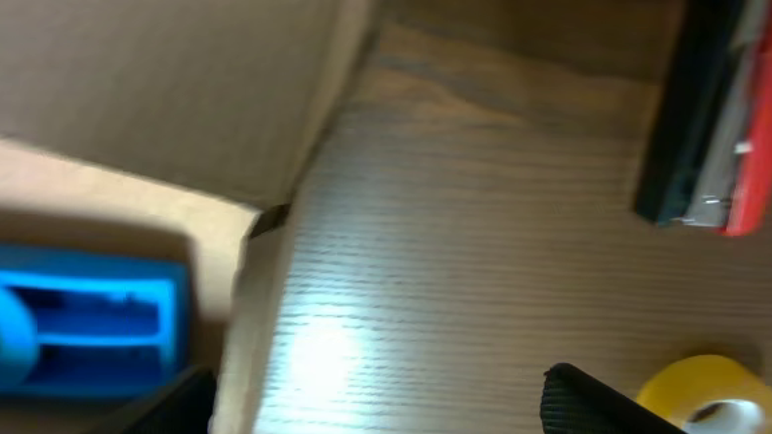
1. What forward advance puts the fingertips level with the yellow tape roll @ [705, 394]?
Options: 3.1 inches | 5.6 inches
3.1 inches
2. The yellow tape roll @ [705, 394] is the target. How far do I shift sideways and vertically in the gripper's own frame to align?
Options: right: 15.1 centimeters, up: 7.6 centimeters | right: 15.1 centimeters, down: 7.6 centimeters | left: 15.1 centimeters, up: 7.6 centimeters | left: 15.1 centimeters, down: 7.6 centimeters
right: 15.1 centimeters, down: 7.6 centimeters
